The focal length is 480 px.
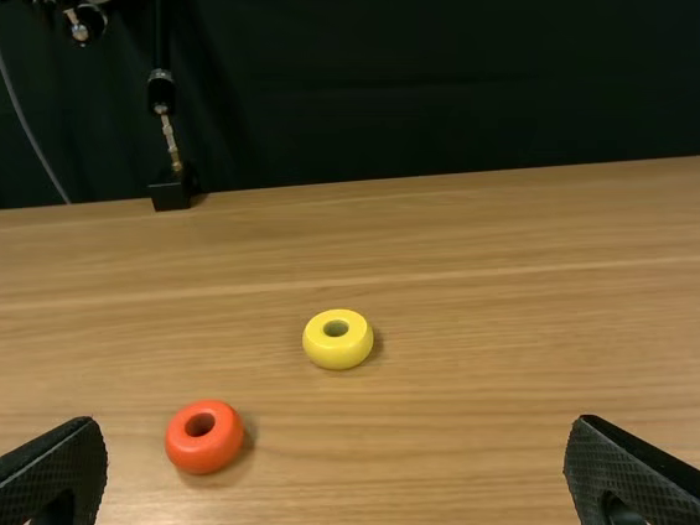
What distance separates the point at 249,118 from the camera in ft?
2.229

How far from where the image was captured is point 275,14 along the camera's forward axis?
61.3cm

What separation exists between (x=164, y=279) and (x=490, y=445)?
321 millimetres

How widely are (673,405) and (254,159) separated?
23.20 inches

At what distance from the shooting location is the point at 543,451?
0.859 feet

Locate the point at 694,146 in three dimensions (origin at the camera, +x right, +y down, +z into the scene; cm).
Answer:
(48.1, -16.2, 68.6)

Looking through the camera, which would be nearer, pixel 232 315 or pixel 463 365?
pixel 463 365

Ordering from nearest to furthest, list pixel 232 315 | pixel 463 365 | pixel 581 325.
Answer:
1. pixel 463 365
2. pixel 581 325
3. pixel 232 315

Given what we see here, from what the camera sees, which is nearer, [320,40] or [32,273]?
[32,273]

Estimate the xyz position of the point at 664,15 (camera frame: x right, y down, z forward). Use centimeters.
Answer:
(38.7, -30.4, 60.5)

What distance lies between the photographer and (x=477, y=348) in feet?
1.098

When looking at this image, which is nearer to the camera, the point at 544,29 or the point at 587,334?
the point at 587,334

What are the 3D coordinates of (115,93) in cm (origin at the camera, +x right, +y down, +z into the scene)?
(-32.4, -23.4, 65.2)

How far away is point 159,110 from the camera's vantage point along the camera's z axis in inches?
22.40

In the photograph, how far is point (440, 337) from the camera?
348 millimetres

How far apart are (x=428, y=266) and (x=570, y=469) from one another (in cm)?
33.8

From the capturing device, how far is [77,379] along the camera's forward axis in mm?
337

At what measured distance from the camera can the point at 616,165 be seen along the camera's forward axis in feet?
1.948

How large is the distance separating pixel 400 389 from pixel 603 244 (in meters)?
0.256

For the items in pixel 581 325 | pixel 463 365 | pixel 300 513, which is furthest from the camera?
pixel 581 325

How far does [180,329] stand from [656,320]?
13.97 inches

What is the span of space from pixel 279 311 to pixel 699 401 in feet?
0.933

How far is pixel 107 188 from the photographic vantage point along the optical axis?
0.726 metres
